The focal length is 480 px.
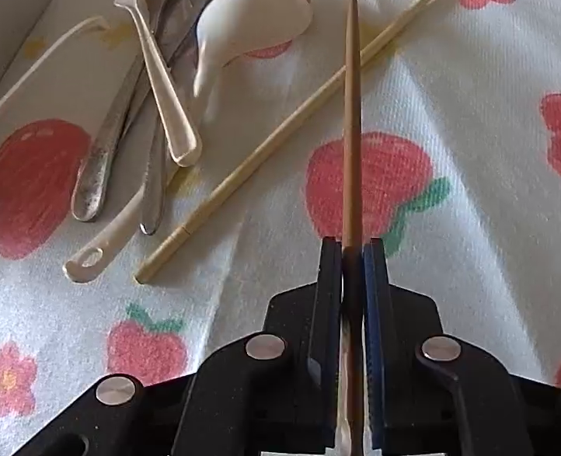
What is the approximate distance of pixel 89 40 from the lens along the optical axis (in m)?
0.254

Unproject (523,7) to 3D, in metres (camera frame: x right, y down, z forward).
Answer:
(0.114, -0.102, 0.188)

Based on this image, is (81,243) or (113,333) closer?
(113,333)

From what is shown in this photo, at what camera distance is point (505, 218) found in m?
0.155

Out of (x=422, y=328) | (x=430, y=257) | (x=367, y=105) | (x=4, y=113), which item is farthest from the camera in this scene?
(x=4, y=113)

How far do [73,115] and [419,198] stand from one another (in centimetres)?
17.7

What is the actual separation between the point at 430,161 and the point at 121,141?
0.452ft

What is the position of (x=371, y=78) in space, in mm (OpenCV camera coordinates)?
(38, -63, 192)

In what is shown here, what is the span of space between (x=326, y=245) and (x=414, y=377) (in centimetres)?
4.7

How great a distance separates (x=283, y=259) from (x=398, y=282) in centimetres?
4.1

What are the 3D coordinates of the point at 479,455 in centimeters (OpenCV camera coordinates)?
(2.6, 3.3, 5.8)

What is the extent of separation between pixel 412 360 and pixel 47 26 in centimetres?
30.6

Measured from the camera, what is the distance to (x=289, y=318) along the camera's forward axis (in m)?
0.097

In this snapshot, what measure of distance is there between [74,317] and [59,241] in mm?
37

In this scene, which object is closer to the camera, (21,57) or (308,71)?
(308,71)

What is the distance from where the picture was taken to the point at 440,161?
0.170 m

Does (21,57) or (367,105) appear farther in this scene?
(21,57)

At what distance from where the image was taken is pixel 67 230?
201 millimetres

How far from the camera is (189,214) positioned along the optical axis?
188mm

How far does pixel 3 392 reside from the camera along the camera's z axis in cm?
17.7

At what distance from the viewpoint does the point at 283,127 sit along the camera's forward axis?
18.8 centimetres

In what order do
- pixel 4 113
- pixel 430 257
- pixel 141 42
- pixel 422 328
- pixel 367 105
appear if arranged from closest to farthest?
pixel 422 328 → pixel 430 257 → pixel 367 105 → pixel 141 42 → pixel 4 113

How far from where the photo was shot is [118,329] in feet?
0.579
